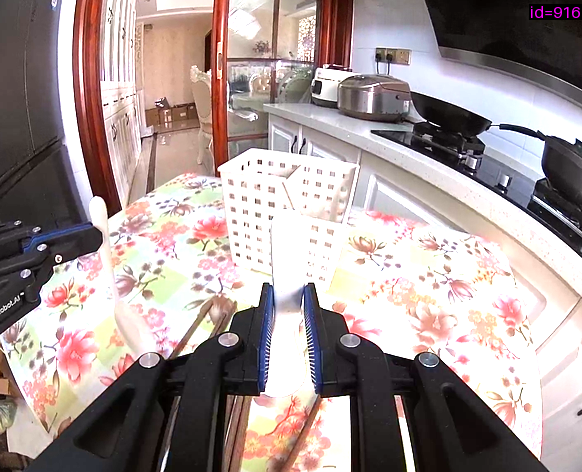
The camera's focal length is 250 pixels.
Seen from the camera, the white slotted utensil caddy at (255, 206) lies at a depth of 29 centimetres.
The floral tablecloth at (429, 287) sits 34 centimetres from the camera.
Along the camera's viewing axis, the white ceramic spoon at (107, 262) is 16 centimetres out.
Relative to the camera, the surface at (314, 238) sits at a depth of 28 centimetres.
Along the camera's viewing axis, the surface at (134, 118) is 256 centimetres out.
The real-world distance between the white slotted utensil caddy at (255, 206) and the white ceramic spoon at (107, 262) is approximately 17 centimetres.
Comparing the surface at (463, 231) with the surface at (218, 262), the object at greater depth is the surface at (463, 231).
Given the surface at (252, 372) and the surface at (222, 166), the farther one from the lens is the surface at (222, 166).
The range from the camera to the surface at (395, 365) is 7 centimetres.
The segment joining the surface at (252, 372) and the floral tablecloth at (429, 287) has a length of 35 centimetres.
